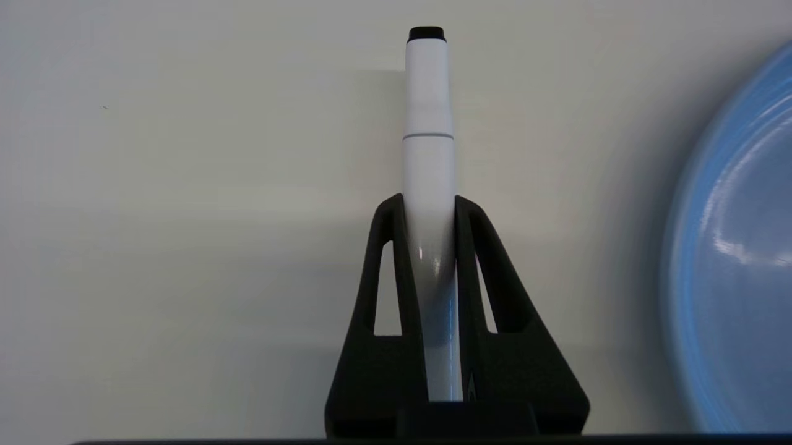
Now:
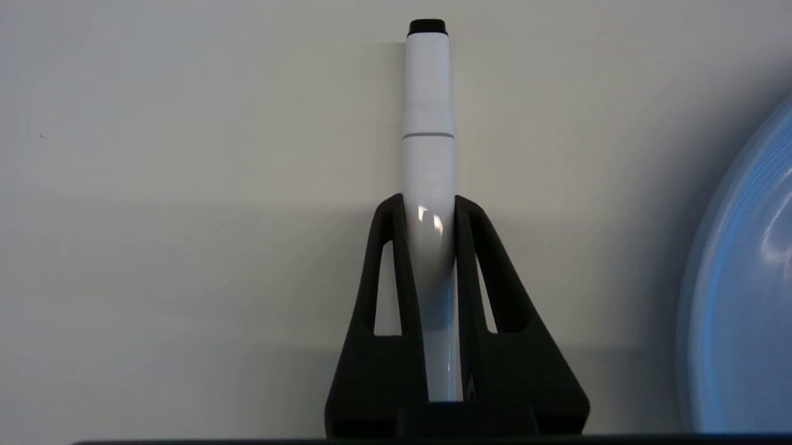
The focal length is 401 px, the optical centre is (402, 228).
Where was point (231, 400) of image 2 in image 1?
[267, 336]
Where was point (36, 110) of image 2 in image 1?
[100, 90]
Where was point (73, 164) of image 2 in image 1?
[131, 135]
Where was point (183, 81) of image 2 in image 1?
[226, 66]
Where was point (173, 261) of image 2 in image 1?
[217, 218]
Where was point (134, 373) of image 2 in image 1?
[182, 314]
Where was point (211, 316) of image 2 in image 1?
[250, 265]
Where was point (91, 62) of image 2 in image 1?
[147, 50]
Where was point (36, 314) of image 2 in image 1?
[99, 263]
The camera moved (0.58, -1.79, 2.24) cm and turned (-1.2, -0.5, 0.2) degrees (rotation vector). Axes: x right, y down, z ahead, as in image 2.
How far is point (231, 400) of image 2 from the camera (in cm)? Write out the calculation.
Match in image 1: (267, 336)
Lens distortion: small
Without the rotation = (267, 336) rotated by (1.2, 0.5, -0.2) degrees = (272, 327)
Disparity in y = 327 - 400 = -73 px
Pixels from centre = 327 - 228 = 99 px
Depth = (focal length * move down - pixels from centre * move ahead) / disparity = (401 * (-1.79) - 99 * 2.24) / (-73) = (-717.79 - 221.76) / (-73) = -939.55 / (-73) = 12.9 cm
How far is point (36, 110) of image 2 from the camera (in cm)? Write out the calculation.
Match in image 1: (100, 90)
Lens distortion: small
Without the rotation = (100, 90) rotated by (1.2, 0.5, -0.2) degrees = (103, 83)
Disparity in x = 103 - 36 = 67 px
Pixels from centre = 103 - 402 = -299 px
Depth = (focal length * move right - pixels from centre * move ahead) / disparity = (401 * 0.58 - (-299) * 2.24) / 67 = (232.58 - (-669.76)) / 67 = 902.34 / 67 = 13.5 cm
